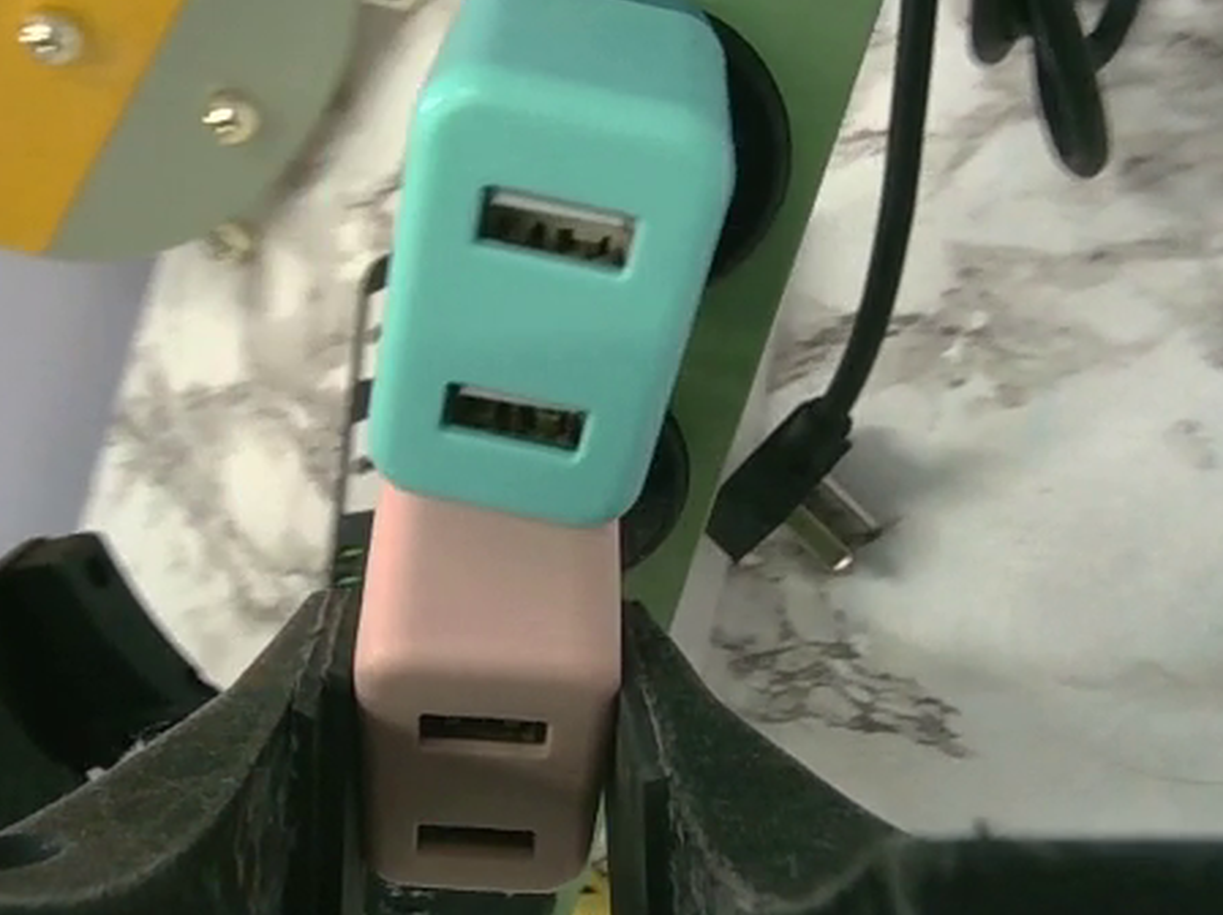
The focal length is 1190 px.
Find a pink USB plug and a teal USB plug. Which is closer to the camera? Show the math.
Pink USB plug: at (488, 619), depth ≈ 11.5 cm
Teal USB plug: at (570, 148), depth ≈ 9.5 cm
Depths: 9.5 < 11.5
Answer: teal USB plug
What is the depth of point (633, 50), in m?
0.100
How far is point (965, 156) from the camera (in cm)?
29.4
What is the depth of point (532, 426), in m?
0.111
